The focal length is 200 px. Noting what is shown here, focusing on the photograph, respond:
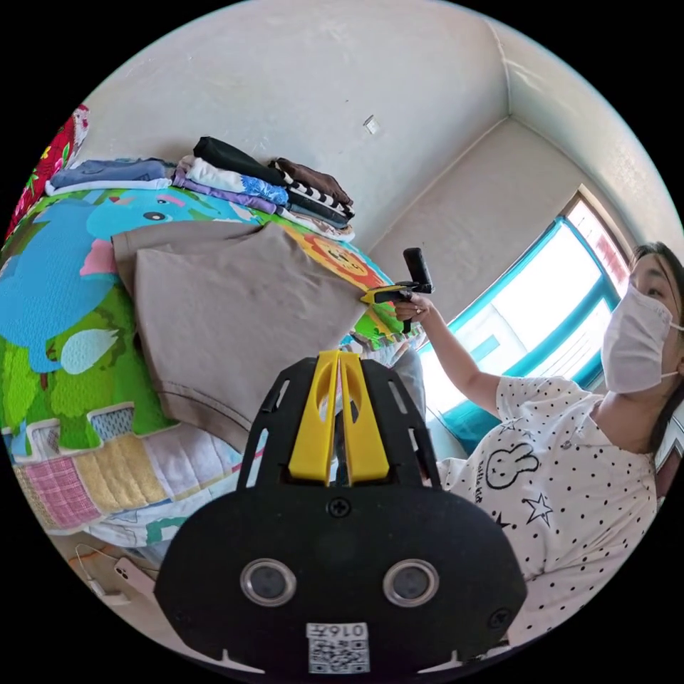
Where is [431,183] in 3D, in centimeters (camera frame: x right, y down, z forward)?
(91.3, -175.3, 157.6)

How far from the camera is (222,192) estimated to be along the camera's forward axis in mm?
494

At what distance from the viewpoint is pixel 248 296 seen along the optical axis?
0.290m

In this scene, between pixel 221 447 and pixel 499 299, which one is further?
pixel 499 299

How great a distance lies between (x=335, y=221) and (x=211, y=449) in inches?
42.94

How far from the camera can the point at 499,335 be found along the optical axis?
1812 mm

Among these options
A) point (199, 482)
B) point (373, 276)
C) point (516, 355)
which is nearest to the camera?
point (199, 482)

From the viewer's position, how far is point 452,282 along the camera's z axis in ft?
5.778

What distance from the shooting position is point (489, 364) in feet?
6.302

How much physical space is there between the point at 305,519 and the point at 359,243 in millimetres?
2187

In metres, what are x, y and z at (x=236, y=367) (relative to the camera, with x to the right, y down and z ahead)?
(-0.123, 0.021, 0.205)

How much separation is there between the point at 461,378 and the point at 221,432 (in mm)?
525

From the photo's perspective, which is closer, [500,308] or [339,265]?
[339,265]

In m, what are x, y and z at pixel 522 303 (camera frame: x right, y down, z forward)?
(1.896, -0.481, 1.609)

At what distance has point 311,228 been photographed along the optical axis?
88.1 centimetres

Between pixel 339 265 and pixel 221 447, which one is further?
pixel 339 265

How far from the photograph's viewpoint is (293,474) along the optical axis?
0.060 meters

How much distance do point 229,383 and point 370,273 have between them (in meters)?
0.858

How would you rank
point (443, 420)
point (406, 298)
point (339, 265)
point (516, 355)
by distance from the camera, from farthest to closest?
1. point (443, 420)
2. point (516, 355)
3. point (339, 265)
4. point (406, 298)

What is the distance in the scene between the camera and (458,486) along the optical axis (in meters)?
0.270

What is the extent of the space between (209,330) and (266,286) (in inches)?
6.05

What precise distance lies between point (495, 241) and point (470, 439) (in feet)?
7.444

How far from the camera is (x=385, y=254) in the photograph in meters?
2.049
